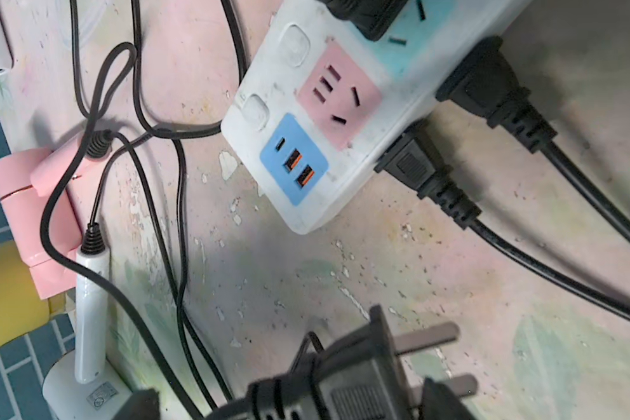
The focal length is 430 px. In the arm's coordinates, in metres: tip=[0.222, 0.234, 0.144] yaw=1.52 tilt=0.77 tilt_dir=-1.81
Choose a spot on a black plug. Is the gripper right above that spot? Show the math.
Black plug: at (482, 86)
Where the gripper would land: (478, 217)
Gap right in the picture ≈ -0.004 m
Gap up in the picture ≈ 0.051 m
Picture right, in the arm's axes = (cos(yaw), sin(yaw)) = (cos(1.52), sin(1.52)) = (0.051, 0.999)
Picture up, in the arm's axes = (-sin(yaw), cos(yaw)) = (-0.999, 0.051)
Move = gap right * picture right + gap up * picture up = -0.004 * (0.051, 0.999) + 0.051 * (-0.999, 0.051) = (-0.051, -0.001) m
New position = tip + move = (0.222, 0.234) + (-0.051, -0.001) = (0.171, 0.233) m
Length of the move = sqrt((-0.051)^2 + (-0.001)^2) = 0.051 m
Lined up (within 0.02 m)? 0.051 >= 0.02, so no
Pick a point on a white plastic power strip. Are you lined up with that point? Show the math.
White plastic power strip: at (333, 91)
Where the gripper would land: (478, 217)
Gap right in the picture ≈ -0.063 m
Gap up in the picture ≈ 0.043 m
Picture right, in the arm's axes = (cos(yaw), sin(yaw)) = (cos(1.52), sin(1.52)) = (0.051, 0.999)
Picture up, in the arm's axes = (-sin(yaw), cos(yaw)) = (-0.999, 0.051)
Move = gap right * picture right + gap up * picture up = -0.063 * (0.051, 0.999) + 0.043 * (-0.999, 0.051) = (-0.046, -0.061) m
New position = tip + move = (0.222, 0.234) + (-0.046, -0.061) = (0.176, 0.173) m
Length of the move = sqrt((-0.046)^2 + (-0.061)^2) = 0.076 m
Lined up (within 0.02 m)? 0.076 >= 0.02, so no
